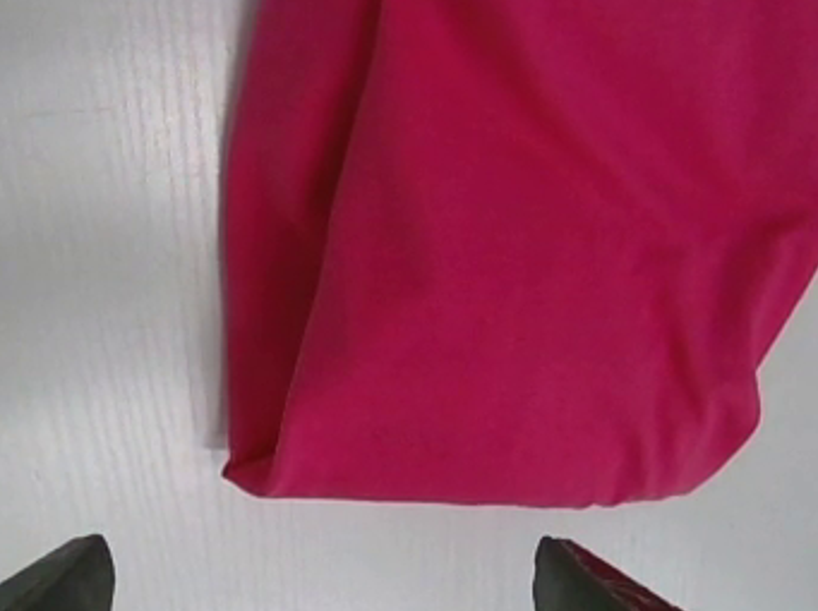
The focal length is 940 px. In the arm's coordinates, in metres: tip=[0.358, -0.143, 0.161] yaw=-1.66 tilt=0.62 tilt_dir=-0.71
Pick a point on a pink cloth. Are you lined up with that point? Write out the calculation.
Pink cloth: pixel (560, 109)
Going straight down, the gripper lands at: (136, 330)
Error right in the image ~ 0.100 m
Error up in the image ~ 0.061 m
Image right, in the arm's axes = (cos(yaw), sin(yaw)) = (cos(-1.66), sin(-1.66)) = (-0.089, -0.996)
Image up, in the arm's axes = (-sin(yaw), cos(yaw)) = (0.996, -0.089)
Move = error right * image right + error up * image up = 0.100 * (-0.089, -0.996) + 0.061 * (0.996, -0.089) = (0.052, -0.105) m
Target = tip + move = (0.358, -0.143) + (0.052, -0.105) = (0.410, -0.248) m
Length of the move = sqrt(0.052**2 + (-0.105)**2) = 0.117 m
Lined up (within 0.02 m)? 0.117 >= 0.02, so no
